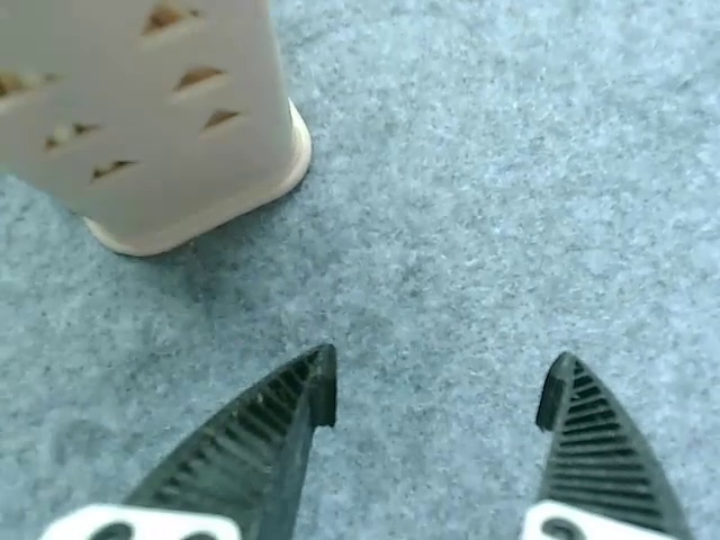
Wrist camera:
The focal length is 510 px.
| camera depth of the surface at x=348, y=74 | 170 mm. |
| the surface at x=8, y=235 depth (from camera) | 154 mm. |
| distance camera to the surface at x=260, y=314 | 152 mm. |
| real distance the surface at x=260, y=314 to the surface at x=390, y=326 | 39 mm. |
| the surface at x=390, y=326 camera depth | 152 mm. |
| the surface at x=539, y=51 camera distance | 174 mm. |
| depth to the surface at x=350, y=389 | 147 mm. |
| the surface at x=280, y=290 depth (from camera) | 153 mm. |
